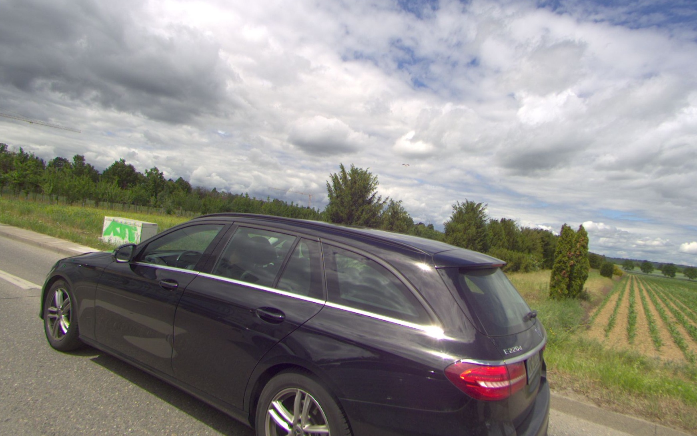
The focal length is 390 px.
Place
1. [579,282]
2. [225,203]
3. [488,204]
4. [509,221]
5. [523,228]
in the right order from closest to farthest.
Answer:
[579,282] < [488,204] < [509,221] < [523,228] < [225,203]

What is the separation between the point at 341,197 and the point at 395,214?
4.97 m

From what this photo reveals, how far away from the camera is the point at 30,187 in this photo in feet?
190

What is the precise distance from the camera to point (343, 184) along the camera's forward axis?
62.1 ft

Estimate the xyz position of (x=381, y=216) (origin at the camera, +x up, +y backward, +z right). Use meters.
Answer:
(0.09, -19.72, 1.69)

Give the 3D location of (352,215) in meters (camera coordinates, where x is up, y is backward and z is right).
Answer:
(0.10, -18.61, 0.19)

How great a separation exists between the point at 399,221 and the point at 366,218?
13.7 feet

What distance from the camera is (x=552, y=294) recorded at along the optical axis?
19.8 metres

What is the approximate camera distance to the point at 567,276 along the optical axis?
1941 centimetres

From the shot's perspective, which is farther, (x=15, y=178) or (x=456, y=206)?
(x=15, y=178)

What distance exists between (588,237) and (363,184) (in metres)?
11.7

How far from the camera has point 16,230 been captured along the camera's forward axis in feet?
38.8

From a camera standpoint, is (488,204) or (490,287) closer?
(490,287)

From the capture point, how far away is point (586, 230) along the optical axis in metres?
19.8

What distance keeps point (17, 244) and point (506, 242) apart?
1505 inches

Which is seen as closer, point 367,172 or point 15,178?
point 367,172

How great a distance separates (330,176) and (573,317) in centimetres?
1192

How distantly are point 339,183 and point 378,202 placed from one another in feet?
6.83

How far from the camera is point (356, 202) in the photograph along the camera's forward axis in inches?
747

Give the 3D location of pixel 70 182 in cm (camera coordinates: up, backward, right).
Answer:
(440, -5168, -3578)

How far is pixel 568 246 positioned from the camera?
1943 centimetres

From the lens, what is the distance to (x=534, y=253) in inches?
1872

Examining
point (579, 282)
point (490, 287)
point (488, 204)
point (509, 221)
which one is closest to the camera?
point (490, 287)
